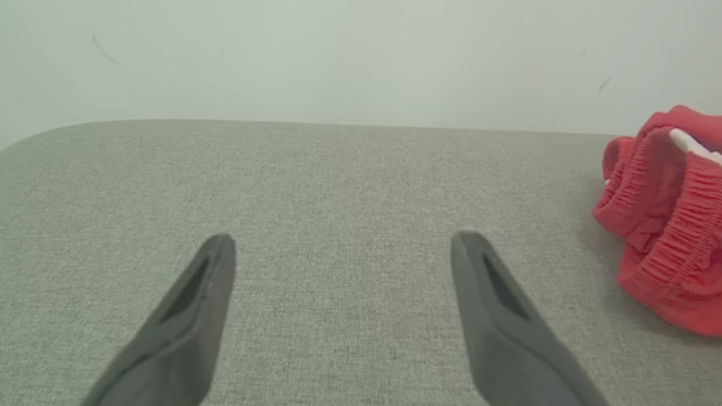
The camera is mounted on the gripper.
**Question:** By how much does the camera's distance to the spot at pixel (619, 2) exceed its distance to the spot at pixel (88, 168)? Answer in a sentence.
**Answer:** The gap is 200 millimetres.

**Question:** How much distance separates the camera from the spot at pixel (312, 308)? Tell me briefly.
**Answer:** 262 millimetres or so.

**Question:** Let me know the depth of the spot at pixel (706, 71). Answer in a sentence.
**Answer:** That's 634 millimetres.

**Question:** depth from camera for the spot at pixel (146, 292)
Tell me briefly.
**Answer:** Close to 272 millimetres.

